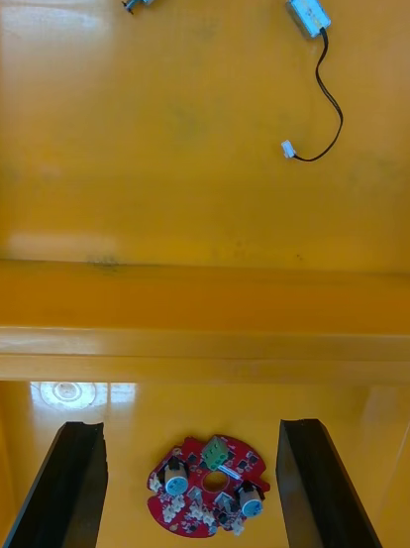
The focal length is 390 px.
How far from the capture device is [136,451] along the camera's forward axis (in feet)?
0.965

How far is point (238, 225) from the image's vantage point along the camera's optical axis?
22.9cm

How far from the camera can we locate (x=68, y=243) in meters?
0.225

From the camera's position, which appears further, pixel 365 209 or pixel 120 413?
pixel 120 413

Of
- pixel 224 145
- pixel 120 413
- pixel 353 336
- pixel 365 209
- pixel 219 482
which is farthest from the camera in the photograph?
pixel 219 482

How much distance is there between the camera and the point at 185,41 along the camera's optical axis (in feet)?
0.614

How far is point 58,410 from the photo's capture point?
0.901 feet

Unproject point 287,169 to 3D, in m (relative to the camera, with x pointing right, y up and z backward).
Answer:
(0.047, 0.059, -0.218)

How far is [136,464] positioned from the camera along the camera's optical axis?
300mm

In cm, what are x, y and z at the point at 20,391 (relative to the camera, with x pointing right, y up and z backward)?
(-12.6, -8.0, -26.6)

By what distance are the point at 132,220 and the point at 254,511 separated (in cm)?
23.3

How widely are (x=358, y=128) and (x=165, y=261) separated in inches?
5.21

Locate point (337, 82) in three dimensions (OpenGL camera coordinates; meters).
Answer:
(0.070, 0.101, -0.201)

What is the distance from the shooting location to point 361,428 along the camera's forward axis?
303mm

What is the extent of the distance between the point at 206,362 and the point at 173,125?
0.404ft

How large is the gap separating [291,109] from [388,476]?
0.980 ft

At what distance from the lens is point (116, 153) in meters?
0.207

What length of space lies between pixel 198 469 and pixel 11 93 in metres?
0.273

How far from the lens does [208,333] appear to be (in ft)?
0.593

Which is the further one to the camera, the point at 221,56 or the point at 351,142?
the point at 351,142

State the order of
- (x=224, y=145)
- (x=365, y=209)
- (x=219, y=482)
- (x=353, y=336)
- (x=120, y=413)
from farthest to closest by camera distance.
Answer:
1. (x=219, y=482)
2. (x=120, y=413)
3. (x=365, y=209)
4. (x=224, y=145)
5. (x=353, y=336)

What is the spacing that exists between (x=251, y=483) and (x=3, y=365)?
215 mm
